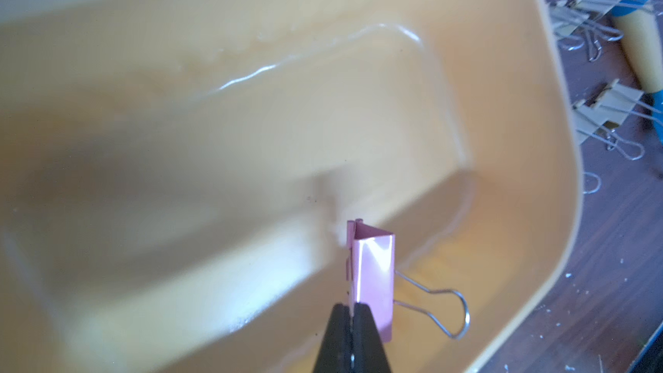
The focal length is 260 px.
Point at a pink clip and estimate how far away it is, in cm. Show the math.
Pixel: (369, 264)
Opposite edges: (348, 280), (393, 280)
Apparent size = 393 − 348 = 45 px
Real size ≈ 2.1 cm
Distance from the camera = focal length × real size / apparent size = 260 × 2.1 / 45 = 12.1 cm
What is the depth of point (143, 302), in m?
0.116
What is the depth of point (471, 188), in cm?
18.7
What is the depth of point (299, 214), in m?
0.141
